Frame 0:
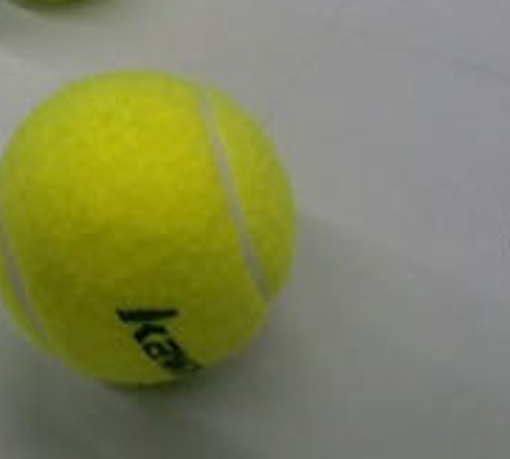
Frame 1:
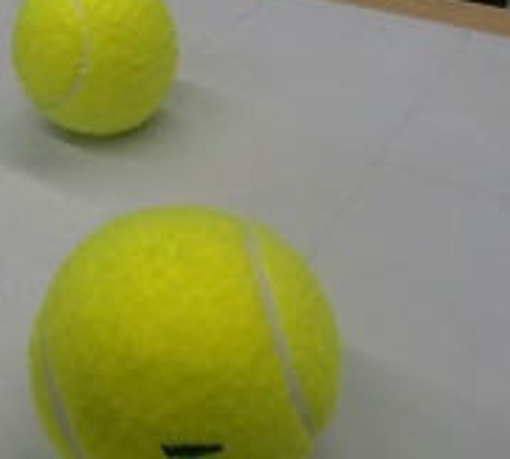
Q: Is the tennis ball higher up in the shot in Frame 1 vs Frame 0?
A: no
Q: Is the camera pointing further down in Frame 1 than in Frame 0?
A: no
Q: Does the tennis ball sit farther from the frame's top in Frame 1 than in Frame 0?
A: yes
